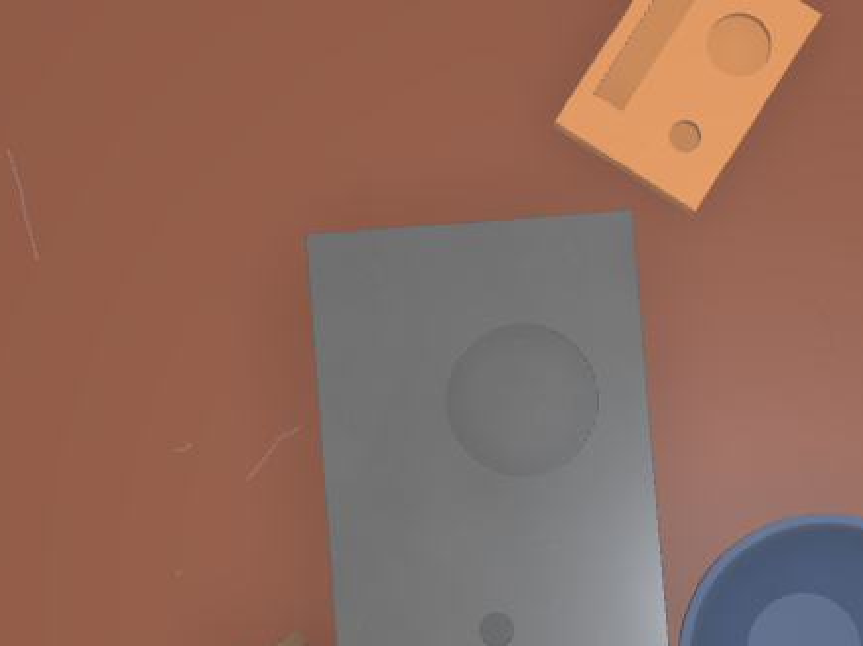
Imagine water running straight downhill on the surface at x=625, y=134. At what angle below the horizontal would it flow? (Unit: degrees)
0°

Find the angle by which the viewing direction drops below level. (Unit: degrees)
85°

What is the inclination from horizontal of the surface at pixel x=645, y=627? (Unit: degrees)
0°

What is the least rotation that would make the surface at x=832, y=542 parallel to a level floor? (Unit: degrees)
55°

